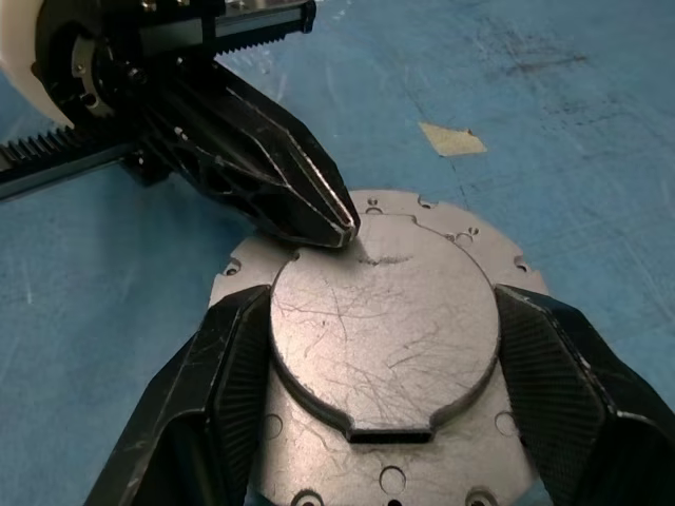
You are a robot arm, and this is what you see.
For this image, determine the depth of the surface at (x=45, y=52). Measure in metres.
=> Approximately 0.11 m.
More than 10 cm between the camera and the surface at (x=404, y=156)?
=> yes
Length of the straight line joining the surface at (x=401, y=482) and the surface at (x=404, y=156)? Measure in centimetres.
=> Straight line: 15 cm.
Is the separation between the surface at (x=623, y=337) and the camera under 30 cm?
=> yes
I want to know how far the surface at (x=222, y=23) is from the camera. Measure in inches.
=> Somewhere near 5 in.
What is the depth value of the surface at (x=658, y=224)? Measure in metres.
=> Around 0.17 m.
